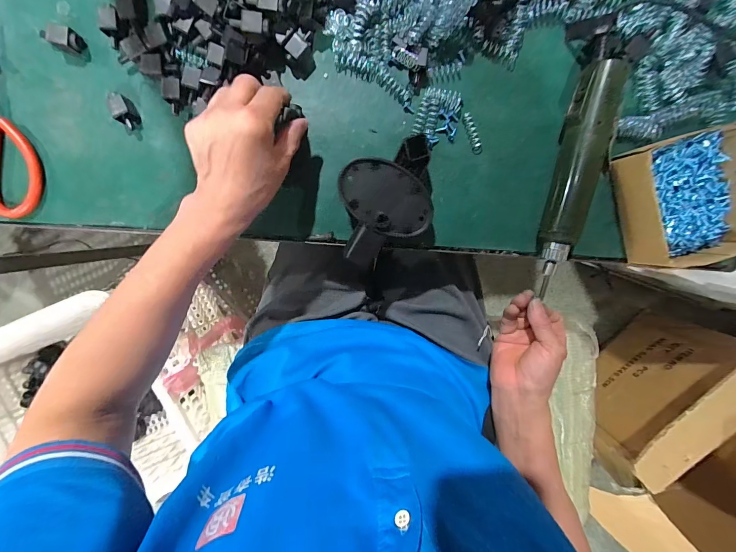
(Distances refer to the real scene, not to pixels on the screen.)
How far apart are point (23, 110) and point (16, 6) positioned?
0.10 metres

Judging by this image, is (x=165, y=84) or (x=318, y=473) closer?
(x=318, y=473)

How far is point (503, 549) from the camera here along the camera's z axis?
0.20 metres

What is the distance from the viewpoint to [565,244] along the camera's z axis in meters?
0.36

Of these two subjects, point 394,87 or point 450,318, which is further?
point 450,318

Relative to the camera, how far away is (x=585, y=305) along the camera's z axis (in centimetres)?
109.8

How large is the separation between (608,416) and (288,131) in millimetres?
1184

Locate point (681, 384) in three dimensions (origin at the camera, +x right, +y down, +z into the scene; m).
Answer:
(0.814, 0.281, 0.864)

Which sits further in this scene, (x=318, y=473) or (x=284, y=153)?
(x=284, y=153)

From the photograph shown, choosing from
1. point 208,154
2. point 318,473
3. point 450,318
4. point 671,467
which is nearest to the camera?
point 318,473

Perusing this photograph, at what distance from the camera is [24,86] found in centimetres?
33.8

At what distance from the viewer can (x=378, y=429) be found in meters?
0.27

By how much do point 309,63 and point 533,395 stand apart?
419 millimetres

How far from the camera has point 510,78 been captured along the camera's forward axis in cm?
35.9

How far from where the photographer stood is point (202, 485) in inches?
8.52

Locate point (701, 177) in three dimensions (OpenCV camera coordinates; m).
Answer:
(0.353, -0.103, 0.354)

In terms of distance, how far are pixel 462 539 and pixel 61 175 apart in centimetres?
48.3

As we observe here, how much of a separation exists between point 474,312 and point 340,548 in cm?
33.0

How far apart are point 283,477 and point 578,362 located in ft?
1.77

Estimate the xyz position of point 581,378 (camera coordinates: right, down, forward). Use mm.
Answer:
(366, 176, 570)

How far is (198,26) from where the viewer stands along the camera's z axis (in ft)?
1.06

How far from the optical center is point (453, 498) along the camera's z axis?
0.23 meters

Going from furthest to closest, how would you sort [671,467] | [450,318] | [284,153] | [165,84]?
[671,467], [450,318], [165,84], [284,153]
